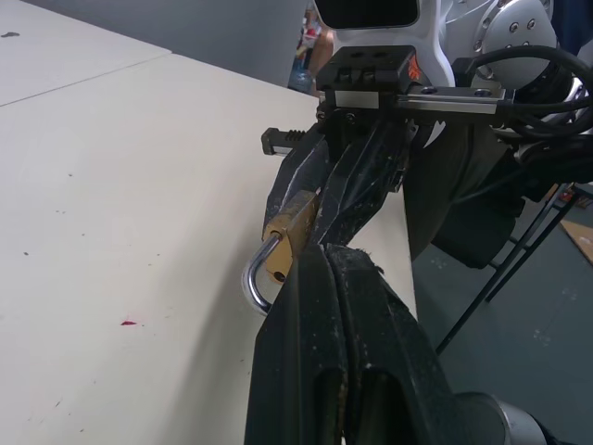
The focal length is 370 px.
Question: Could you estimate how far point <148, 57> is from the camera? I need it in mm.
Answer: 525

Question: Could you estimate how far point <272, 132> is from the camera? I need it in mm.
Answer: 164

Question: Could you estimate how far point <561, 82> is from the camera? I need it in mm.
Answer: 228

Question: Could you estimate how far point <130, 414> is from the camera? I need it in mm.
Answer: 151

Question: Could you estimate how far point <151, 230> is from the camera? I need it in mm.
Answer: 240

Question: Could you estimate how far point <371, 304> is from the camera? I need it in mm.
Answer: 68

